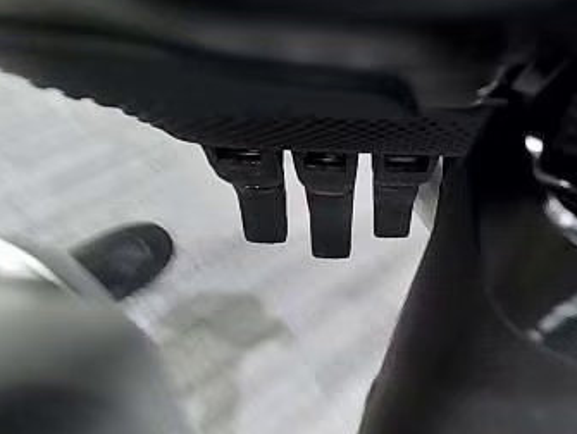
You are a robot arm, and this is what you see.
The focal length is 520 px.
Which one is more in the foreground, the spot at (68, 18) or the spot at (167, 174)?
Answer: The spot at (68, 18), by the look of it.
Find which of the spot at (491, 391) and the spot at (243, 269) lies farther from the camera.
Answer: The spot at (243, 269), I'd say.
How far into the scene is the spot at (97, 38), counting from the camera? [centimetres]
Answer: It's 6 centimetres away.
how far away is the spot at (524, 388) from the camera in this shot
[centimetres]
Answer: Maybe 6 centimetres.
what's the real distance the spot at (68, 18) to the spot at (524, 388)
[centimetres]
Answer: It's about 6 centimetres.
Distance, the spot at (243, 269) to the spot at (117, 279)? [centimetres]
Answer: 13 centimetres or so.
Check: the spot at (117, 279) nearer than 150 centimetres to camera? Yes or no?
Answer: Yes
